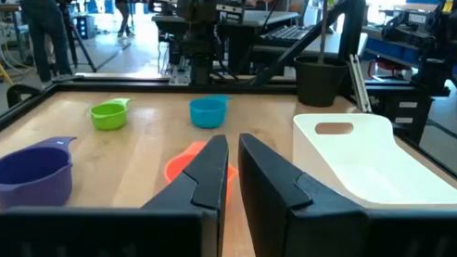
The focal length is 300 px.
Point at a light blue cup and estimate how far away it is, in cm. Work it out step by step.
Pixel: (208, 107)
Endpoints: (190, 114), (226, 110)
Size in the image = √((226 - 190)² + (114 - 110)²) = 36 px
Physical size ≈ 6.7 cm
Distance = focal length × physical size / size in the image = 300 × 6.7 / 36 = 55.8 cm
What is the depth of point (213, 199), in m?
0.062
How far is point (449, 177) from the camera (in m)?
0.420
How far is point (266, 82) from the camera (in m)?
0.762
